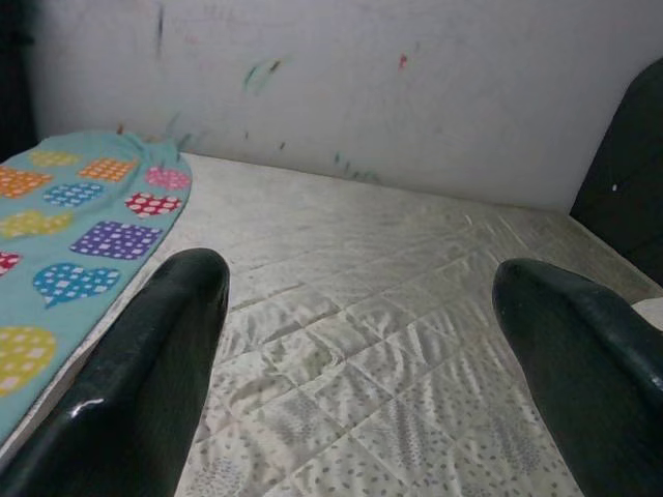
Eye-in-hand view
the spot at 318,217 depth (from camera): 111.5 cm
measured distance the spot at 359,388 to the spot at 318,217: 58.2 cm
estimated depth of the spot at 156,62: 129.9 cm
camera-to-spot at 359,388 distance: 61.6 cm
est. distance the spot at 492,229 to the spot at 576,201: 45.1 cm
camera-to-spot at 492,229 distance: 127.7 cm
